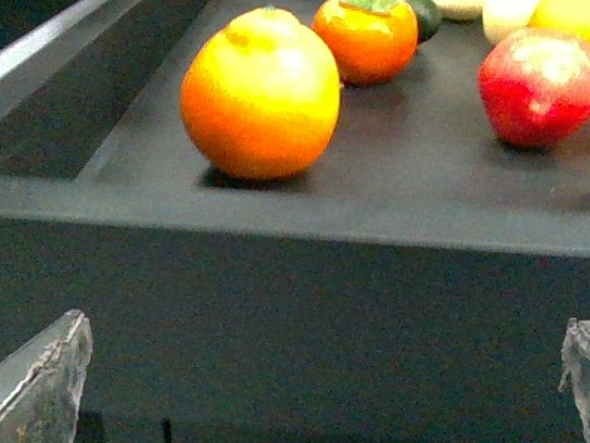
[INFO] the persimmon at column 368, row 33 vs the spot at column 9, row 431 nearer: the spot at column 9, row 431
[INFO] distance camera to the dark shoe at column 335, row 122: no dark shoe visible
